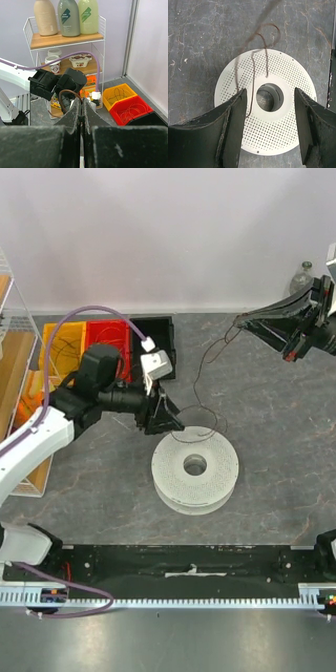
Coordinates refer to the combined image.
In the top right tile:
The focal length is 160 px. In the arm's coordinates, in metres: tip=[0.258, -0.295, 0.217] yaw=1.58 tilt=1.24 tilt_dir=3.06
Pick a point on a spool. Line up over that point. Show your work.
Spool: at (274, 136)
Going straight down, the gripper lands at: (250, 110)
Error right in the image ≈ 0.044 m
Error up in the image ≈ -0.043 m
Image right, in the arm's axes = (cos(yaw), sin(yaw)) = (cos(1.58), sin(1.58)) = (-0.009, 1.000)
Image up, in the arm's axes = (-sin(yaw), cos(yaw)) = (-1.000, -0.009)
Move = error right × image right + error up × image up = 0.044 × (-0.009, 1.000) + (-0.043) × (-1.000, -0.009) = (0.043, 0.044) m
Goal = tip + move = (0.258, -0.295) + (0.043, 0.044) = (0.301, -0.251) m
Distance to move = √(0.043² + 0.044²) = 0.062 m
Lined up to begin with (within 0.02 m)? 0.062 ≥ 0.02, so no
